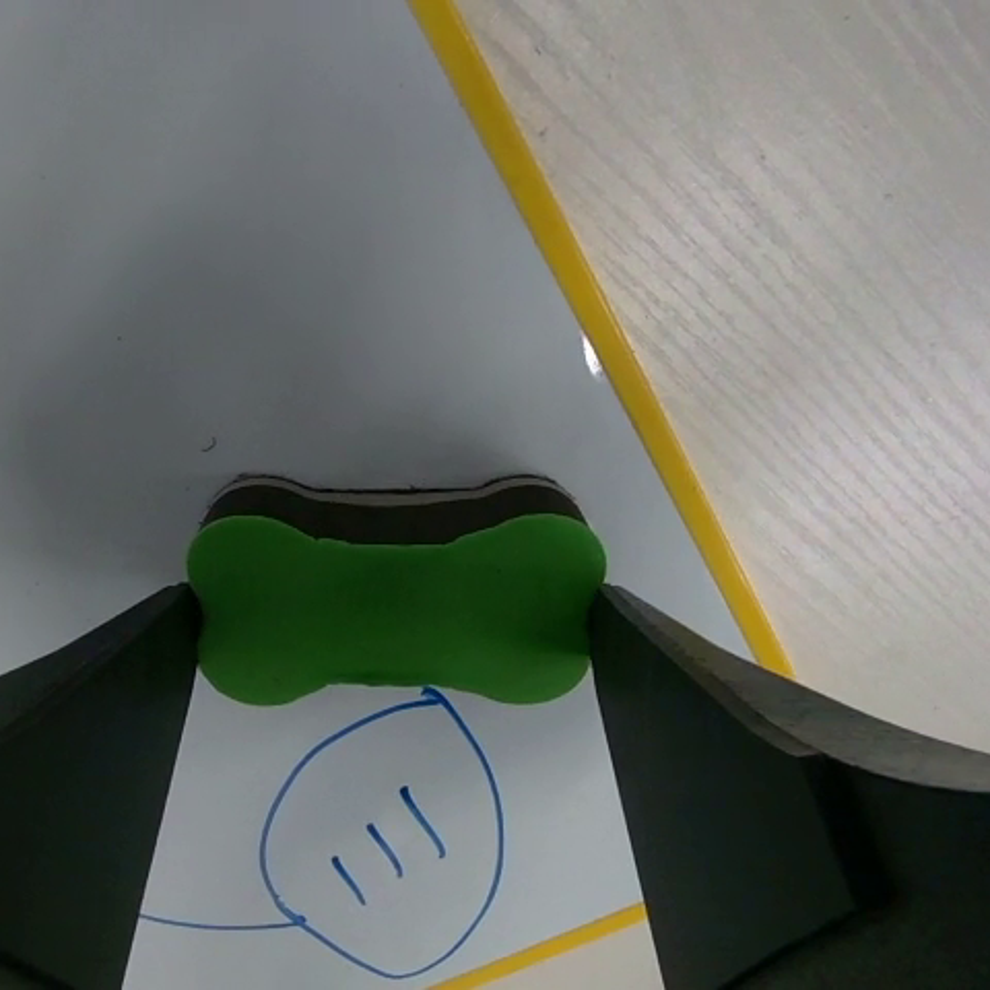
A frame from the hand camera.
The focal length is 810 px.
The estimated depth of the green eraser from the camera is 142 mm.
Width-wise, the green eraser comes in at 35 mm.
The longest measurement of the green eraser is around 71 mm.
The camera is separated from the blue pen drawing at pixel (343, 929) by 210 mm.
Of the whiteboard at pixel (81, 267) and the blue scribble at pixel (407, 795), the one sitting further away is the blue scribble.
